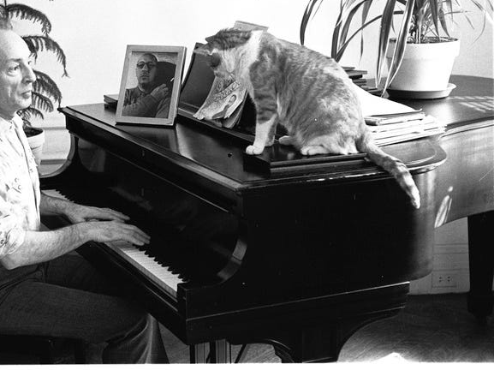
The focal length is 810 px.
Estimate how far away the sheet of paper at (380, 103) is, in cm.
244.3
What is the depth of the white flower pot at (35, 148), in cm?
354.7
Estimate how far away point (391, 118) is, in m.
2.35
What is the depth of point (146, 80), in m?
2.71
